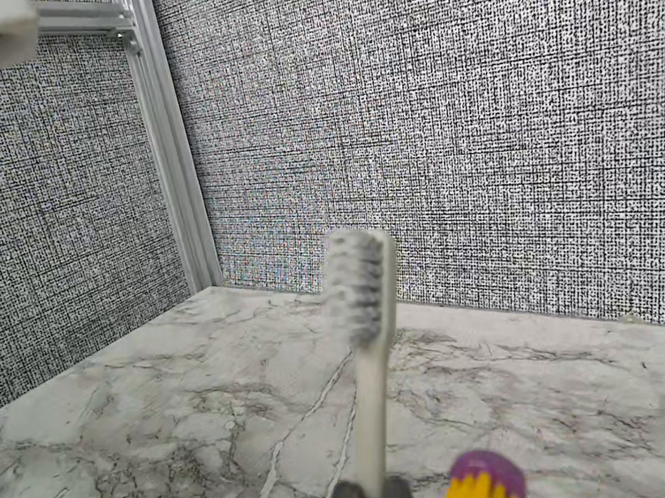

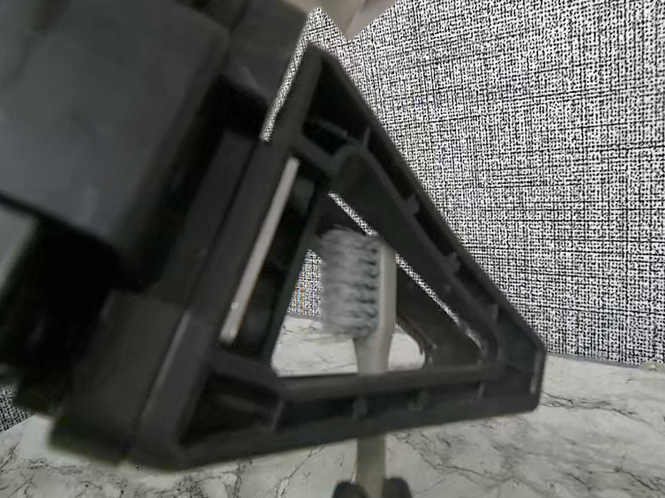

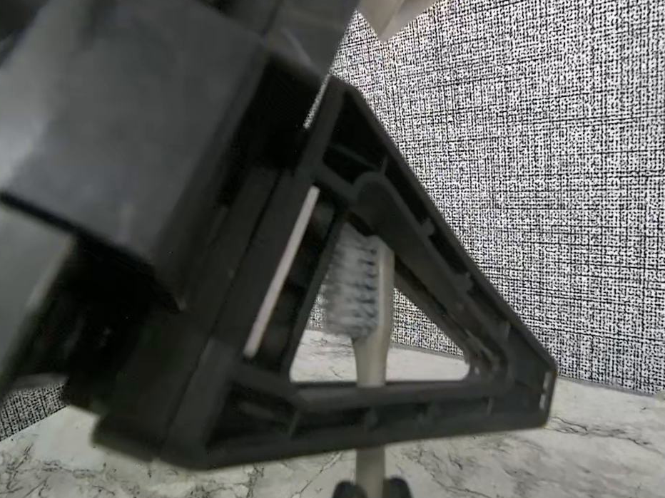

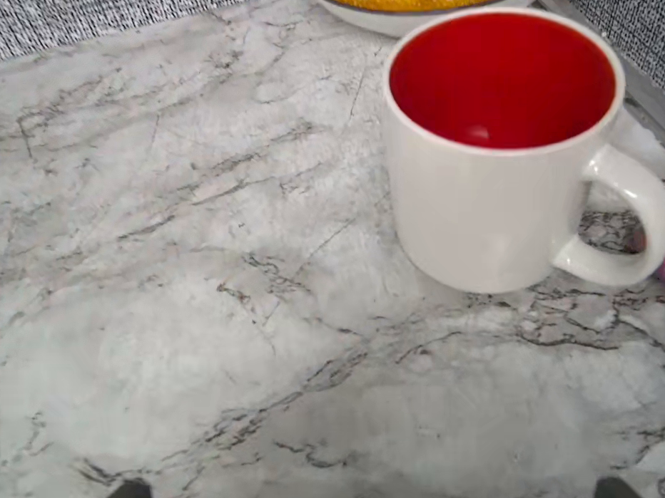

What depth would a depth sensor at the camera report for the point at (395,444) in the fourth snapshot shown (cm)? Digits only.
17.9
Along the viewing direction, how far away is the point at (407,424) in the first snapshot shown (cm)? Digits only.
38.3
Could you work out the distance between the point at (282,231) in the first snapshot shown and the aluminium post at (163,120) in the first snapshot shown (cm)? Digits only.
23.4
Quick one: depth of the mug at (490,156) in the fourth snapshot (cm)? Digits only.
14.6
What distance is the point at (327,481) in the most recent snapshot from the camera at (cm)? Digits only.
17.7
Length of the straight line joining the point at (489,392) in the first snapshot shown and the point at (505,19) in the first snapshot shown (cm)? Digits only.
32.4
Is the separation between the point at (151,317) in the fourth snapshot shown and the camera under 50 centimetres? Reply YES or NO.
YES
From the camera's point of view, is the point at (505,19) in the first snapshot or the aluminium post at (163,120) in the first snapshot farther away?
aluminium post at (163,120) in the first snapshot
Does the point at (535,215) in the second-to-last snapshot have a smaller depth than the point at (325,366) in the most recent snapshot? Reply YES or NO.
NO
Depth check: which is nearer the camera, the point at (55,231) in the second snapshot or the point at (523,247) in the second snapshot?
point at (55,231) in the second snapshot
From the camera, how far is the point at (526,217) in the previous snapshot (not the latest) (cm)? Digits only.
48.6
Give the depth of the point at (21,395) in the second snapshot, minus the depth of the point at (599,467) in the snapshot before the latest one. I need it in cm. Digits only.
-28.4
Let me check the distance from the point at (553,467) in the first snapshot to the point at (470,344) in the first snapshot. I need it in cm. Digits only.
16.7
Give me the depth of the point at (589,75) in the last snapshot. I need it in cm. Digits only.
17.1
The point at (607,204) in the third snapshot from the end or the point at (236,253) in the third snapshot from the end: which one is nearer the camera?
point at (236,253) in the third snapshot from the end
